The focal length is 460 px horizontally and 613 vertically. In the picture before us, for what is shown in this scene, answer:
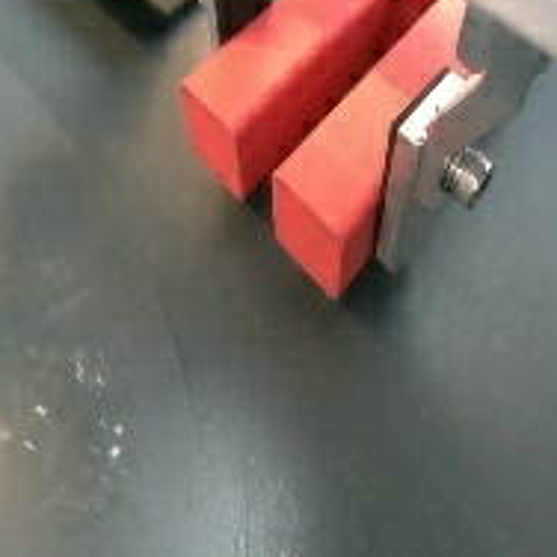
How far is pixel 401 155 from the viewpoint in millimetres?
110

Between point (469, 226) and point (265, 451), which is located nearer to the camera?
point (265, 451)

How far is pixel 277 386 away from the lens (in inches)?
5.35

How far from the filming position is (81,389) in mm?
139

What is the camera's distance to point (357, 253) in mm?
130

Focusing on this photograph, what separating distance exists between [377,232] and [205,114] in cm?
5.8

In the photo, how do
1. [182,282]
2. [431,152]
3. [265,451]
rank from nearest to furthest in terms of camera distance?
1. [431,152]
2. [265,451]
3. [182,282]

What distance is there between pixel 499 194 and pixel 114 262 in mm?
133

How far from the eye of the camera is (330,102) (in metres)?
0.163

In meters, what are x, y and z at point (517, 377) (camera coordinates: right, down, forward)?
(0.069, 0.022, 0.133)

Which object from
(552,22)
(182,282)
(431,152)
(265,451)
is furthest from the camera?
(182,282)

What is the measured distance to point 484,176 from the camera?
0.108 m

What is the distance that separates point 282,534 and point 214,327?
4.9 cm

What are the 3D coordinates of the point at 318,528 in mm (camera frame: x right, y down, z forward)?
(10, 48, 121)

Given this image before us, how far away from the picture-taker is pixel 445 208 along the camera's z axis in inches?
6.15

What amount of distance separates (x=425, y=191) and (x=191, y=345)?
0.076 meters

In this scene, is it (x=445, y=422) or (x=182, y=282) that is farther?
(x=182, y=282)

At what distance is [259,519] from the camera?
12.3 cm

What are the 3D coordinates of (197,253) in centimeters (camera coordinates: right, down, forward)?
(-2.7, -0.6, 15.5)

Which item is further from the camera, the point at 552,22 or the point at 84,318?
the point at 84,318

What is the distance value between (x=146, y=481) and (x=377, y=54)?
13.6 cm

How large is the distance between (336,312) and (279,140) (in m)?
0.046

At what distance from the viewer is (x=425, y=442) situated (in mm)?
127
